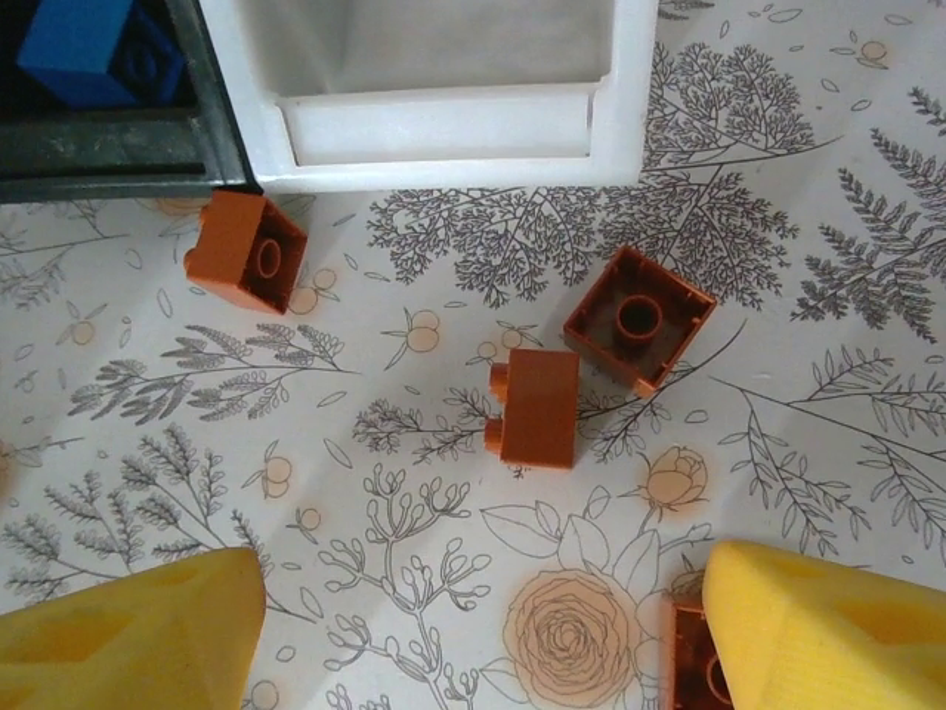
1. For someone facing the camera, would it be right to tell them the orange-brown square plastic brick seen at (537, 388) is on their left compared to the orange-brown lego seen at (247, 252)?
yes
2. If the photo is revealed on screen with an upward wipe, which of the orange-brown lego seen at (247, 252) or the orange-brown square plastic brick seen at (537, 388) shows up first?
the orange-brown square plastic brick
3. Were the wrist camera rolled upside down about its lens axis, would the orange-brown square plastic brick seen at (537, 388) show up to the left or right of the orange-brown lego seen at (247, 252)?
left
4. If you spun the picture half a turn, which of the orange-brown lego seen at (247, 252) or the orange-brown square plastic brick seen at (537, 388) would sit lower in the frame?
the orange-brown lego
